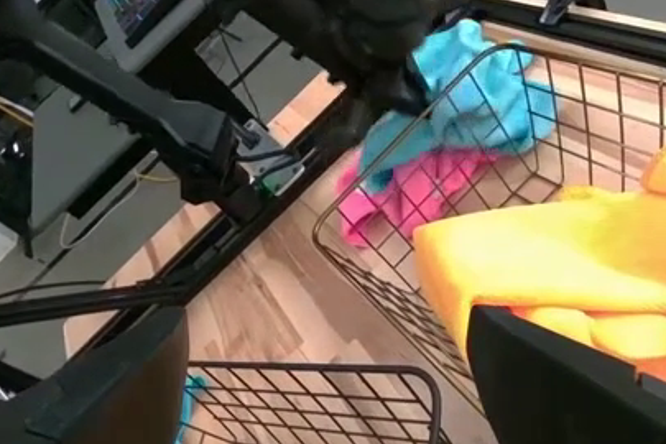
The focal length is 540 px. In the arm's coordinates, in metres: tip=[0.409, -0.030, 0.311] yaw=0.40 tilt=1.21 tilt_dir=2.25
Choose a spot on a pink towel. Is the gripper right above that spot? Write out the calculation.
Pink towel: at (408, 196)
Going straight down, the gripper lands: below the picture
Offset right in the picture ≈ -0.064 m
Offset up in the picture ≈ 0.329 m
Picture right, in the arm's axes = (cos(yaw), sin(yaw)) = (cos(0.40), sin(0.40)) = (0.921, 0.389)
Picture up, in the arm's axes = (-sin(yaw), cos(yaw)) = (-0.389, 0.921)
Move = offset right · picture right + offset up · picture up = -0.064 · (0.921, 0.389) + 0.329 · (-0.389, 0.921) = (-0.187, 0.278) m
New position = tip + move = (0.409, -0.030) + (-0.187, 0.278) = (0.222, 0.248) m
Length of the move = √((-0.187)² + 0.278²) = 0.335 m
Lined up (within 0.02 m)? 0.335 ≥ 0.02, so no
